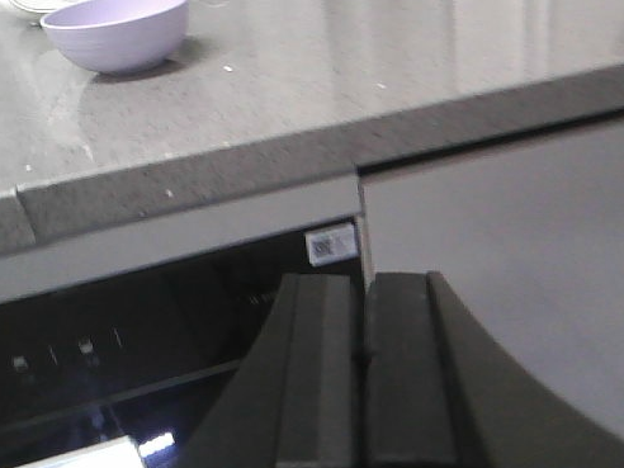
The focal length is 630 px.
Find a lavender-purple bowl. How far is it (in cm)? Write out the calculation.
Location: (123, 32)
Edge pixels: (56, 47), (186, 21)
Apparent size = sqrt((186 - 56)**2 + (47 - 21)**2) = 133 px
Real size ~ 11.6 cm
Depth = focal length * real size / apparent size = 630 * 11.6 / 133 = 54.9 cm
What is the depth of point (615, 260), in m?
0.597
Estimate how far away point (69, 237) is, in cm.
44.1
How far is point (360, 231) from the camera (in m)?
0.509
